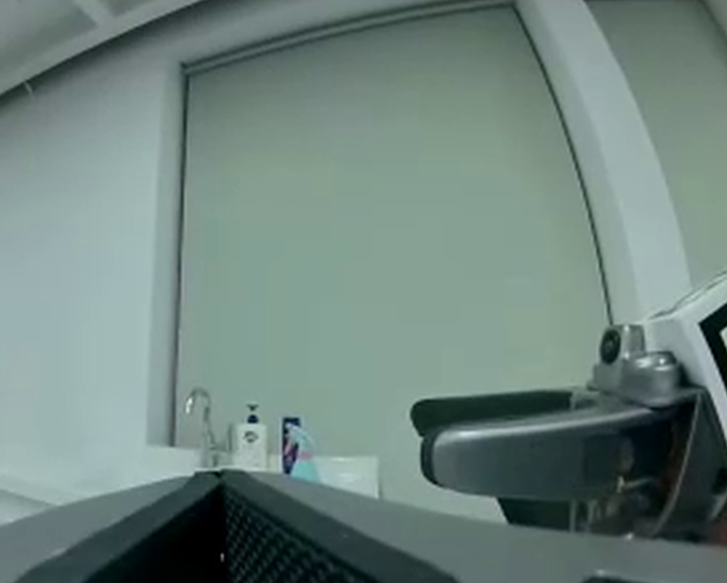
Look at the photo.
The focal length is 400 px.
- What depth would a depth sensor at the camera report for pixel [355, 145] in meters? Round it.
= 1.5
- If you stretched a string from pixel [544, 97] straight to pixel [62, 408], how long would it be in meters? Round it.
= 2.2
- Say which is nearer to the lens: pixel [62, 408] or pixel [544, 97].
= pixel [62, 408]
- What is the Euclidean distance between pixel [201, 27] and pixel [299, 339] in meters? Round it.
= 1.4
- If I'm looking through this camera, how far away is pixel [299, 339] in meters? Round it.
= 1.4
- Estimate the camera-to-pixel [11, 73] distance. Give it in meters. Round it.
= 1.4
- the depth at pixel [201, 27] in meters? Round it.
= 1.5
